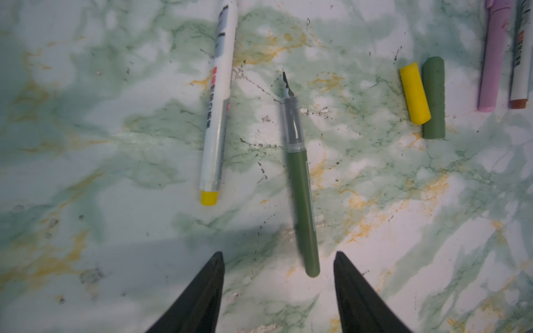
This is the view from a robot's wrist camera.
<question>If the robot picked up the dark green pen cap at pixel x=434, y=65, which horizontal direction would it need to carry it to reach the white pen at pixel x=223, y=66? Answer in JSON.</question>
<answer>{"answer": "left"}</answer>
<question>Looking at this image, would you say the yellow cap at pixel x=409, y=73 sits to the right of the gripper? Answer in JSON.</question>
<answer>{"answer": true}</answer>
<question>Along the gripper's pointing axis, does a displacement of 4 centimetres bring the fingertips beyond the plane level with the yellow cap at pixel x=409, y=73? Answer in JSON.</question>
<answer>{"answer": false}</answer>
